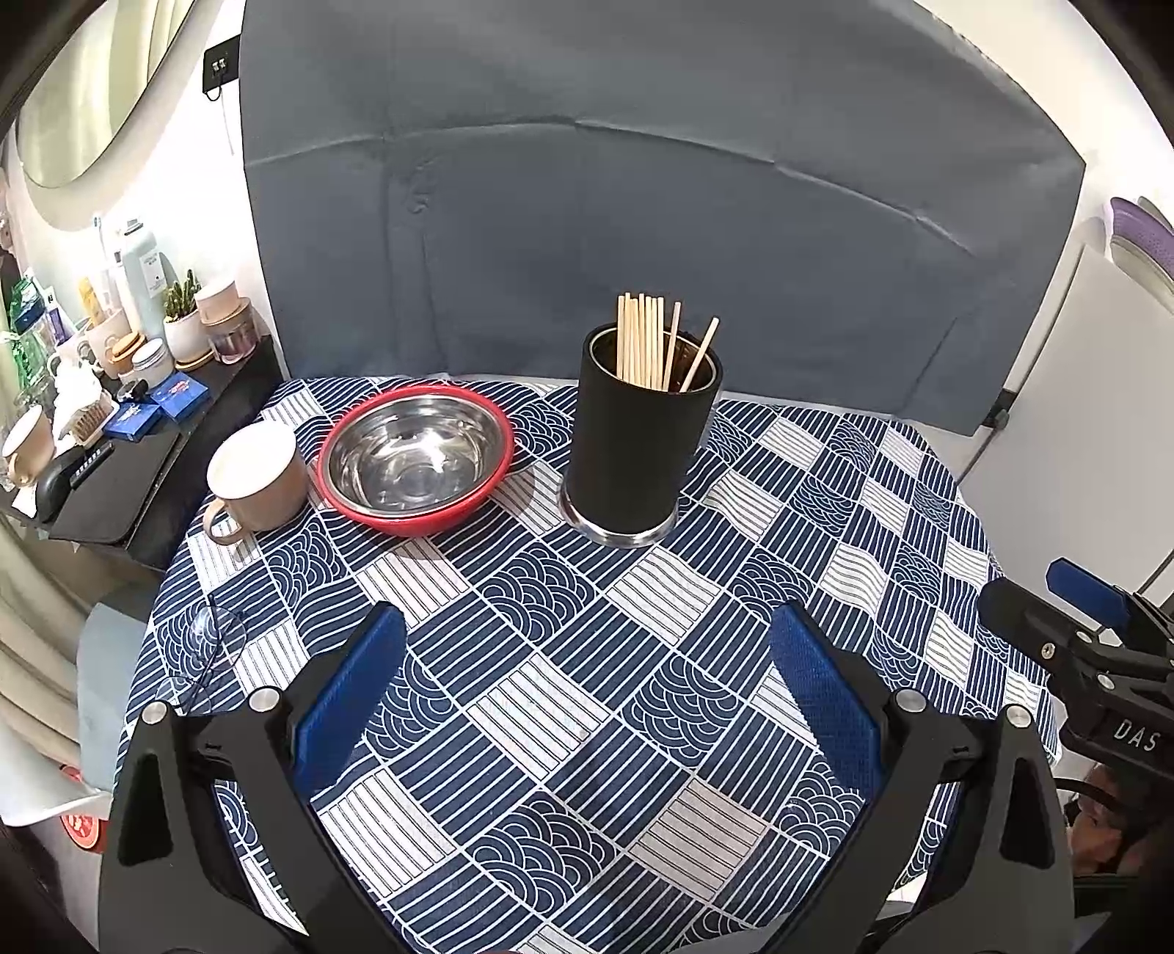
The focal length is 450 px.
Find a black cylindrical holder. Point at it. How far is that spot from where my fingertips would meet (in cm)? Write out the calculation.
Where the fingertips would meet: at (583, 596), depth ≈ 13.1 cm
Black cylindrical holder: at (633, 445), depth ≈ 32.8 cm
Forward = object depth − fingertip depth = 32.8 − 13.1 = 19.7 cm
Right of the fingertips ≈ 3.6 cm
Down from the fingertips ≈ -5.9 cm
Total distance = √(forward² + right² + down²) = √(19.7² + 3.6² + (-5.9)²) = 20.9 cm
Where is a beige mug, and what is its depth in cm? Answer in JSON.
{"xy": [258, 481], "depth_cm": 31.8}
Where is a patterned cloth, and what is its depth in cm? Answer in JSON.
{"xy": [588, 759], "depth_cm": 26.9}
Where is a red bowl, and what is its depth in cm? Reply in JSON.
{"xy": [446, 518], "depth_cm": 33.3}
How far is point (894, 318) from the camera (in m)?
0.483
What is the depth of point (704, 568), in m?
0.393
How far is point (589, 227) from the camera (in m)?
0.417
